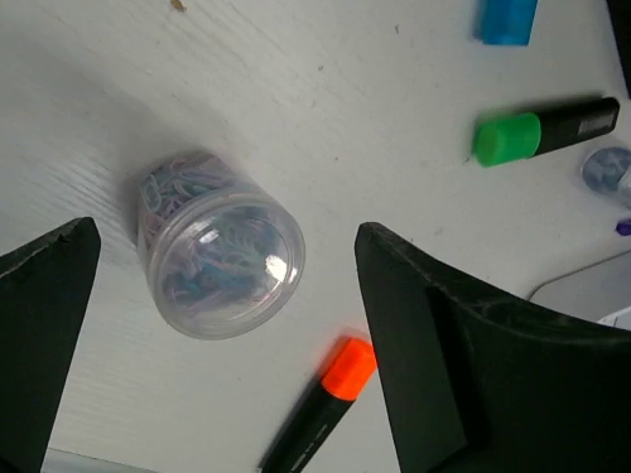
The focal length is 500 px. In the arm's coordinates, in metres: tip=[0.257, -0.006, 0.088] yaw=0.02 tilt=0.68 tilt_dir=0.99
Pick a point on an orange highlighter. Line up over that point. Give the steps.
Orange highlighter: at (322, 404)
Where the gripper would land: (193, 196)
Error right in the image ~ 0.085 m
Error up in the image ~ -0.158 m
Image right, in the arm's axes = (cos(yaw), sin(yaw)) = (cos(0.02), sin(0.02)) = (1.000, 0.020)
Image up, in the arm's axes = (-sin(yaw), cos(yaw)) = (-0.020, 1.000)
Move = error right * image right + error up * image up = 0.085 * (1.000, 0.020) + (-0.158) * (-0.020, 1.000) = (0.088, -0.156) m
Target = tip + move = (0.257, -0.006) + (0.088, -0.156) = (0.345, -0.162) m
Length of the move = sqrt(0.088**2 + (-0.156)**2) = 0.179 m
Already lined up (within 0.02 m)? 0.179 >= 0.02, so no
